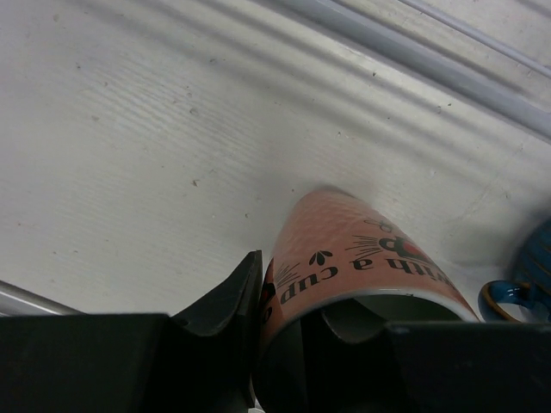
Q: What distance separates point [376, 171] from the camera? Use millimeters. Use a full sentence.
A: Looking through the camera, point [376, 171] is about 168 millimeters away.
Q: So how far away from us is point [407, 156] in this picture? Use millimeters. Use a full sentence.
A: The estimated depth of point [407, 156] from the camera is 164 millimeters.
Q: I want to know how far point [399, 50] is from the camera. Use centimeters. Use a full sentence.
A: The range from the camera to point [399, 50] is 14.6 centimeters.
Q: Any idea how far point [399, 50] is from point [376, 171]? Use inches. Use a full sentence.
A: Measured in 3D, the distance from point [399, 50] to point [376, 171] is 2.2 inches.
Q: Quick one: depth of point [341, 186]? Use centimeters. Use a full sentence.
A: Measured from the camera, point [341, 186] is 17.1 centimeters away.
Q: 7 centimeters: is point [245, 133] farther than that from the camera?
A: Yep
